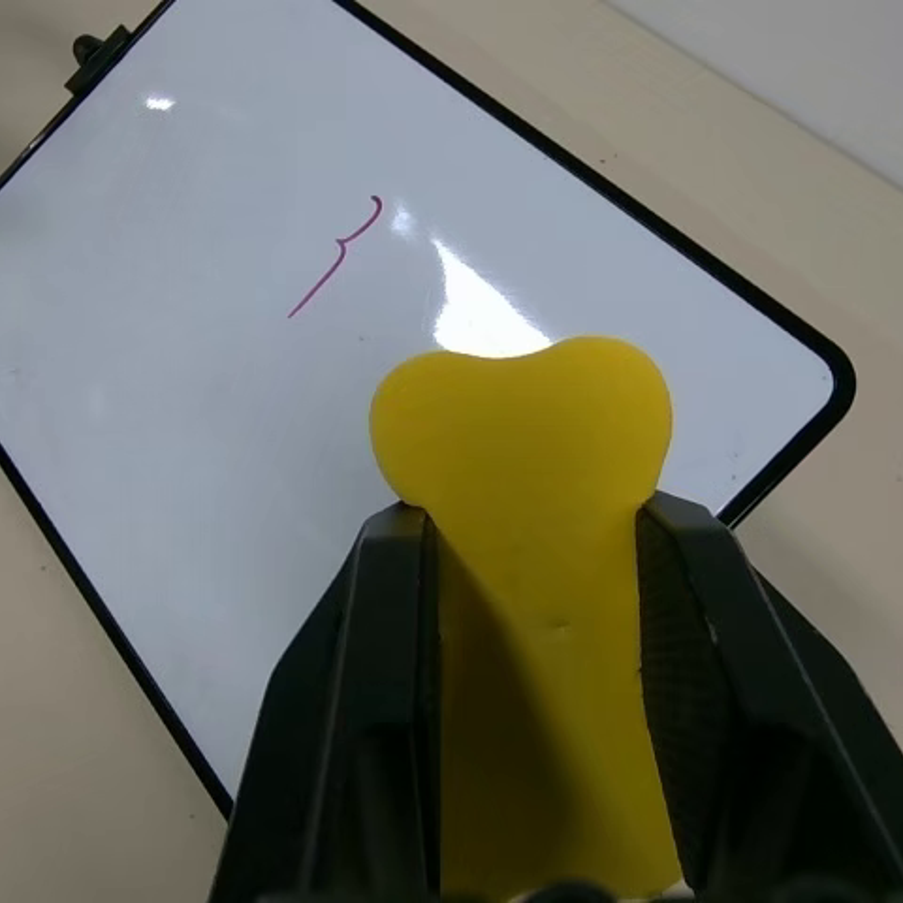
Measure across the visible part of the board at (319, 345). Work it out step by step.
Real size ≈ 21.2 cm
Endpoints: (39, 524), (591, 172)
Apparent size = √((591 − 39)² + (524 − 172)²) = 655 px
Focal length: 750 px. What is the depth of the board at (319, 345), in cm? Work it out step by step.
Distance = focal length × real size / apparent size = 750 × 21.2 / 655 = 24.3 cm
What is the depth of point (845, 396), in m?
0.176
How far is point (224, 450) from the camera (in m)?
0.236
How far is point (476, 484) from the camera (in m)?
0.091
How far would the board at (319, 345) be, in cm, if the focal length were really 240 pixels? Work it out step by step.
Distance = focal length × real size / apparent size = 240 × 21.2 / 655 = 7.8 cm
